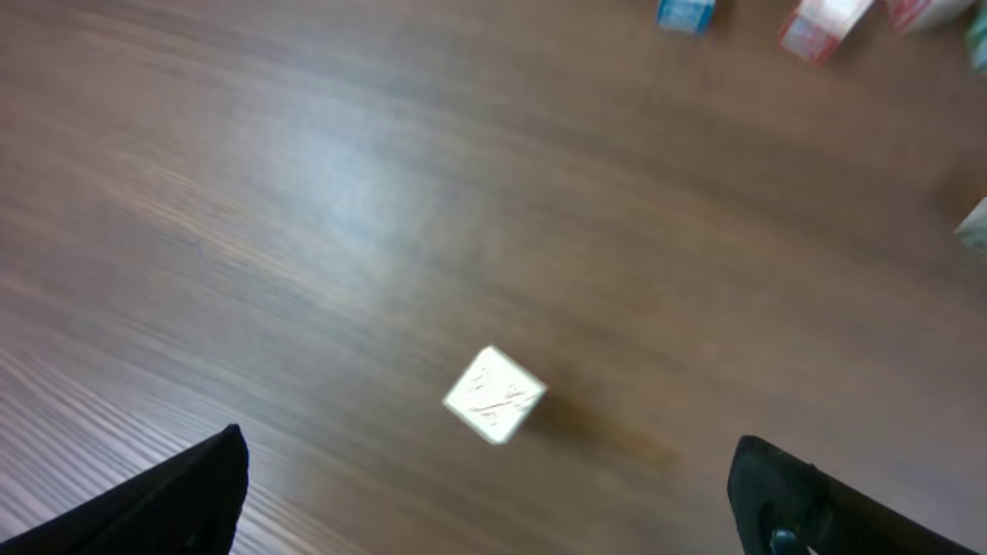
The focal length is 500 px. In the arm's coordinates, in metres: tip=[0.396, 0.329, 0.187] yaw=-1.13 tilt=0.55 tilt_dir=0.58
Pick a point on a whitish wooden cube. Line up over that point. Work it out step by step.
Whitish wooden cube: at (491, 400)
Where the gripper would land: (512, 390)
Gap right in the picture ≈ -0.010 m
Gap up in the picture ≈ -0.004 m
Picture right, in the arm's axes = (cos(yaw), sin(yaw)) = (cos(-1.13), sin(-1.13)) = (0.427, -0.904)
Picture up, in the arm's axes = (-sin(yaw), cos(yaw)) = (0.904, 0.427)
Move = gap right * picture right + gap up * picture up = -0.010 * (0.427, -0.904) + (-0.004) * (0.904, 0.427) = (-0.008, 0.007) m
Goal = tip + move = (0.396, 0.329) + (-0.008, 0.007) = (0.388, 0.336) m
Distance to move = sqrt((-0.008)^2 + 0.007^2) = 0.011 m
Lined up before the move (within 0.02 m)? 0.011 < 0.02, so yes
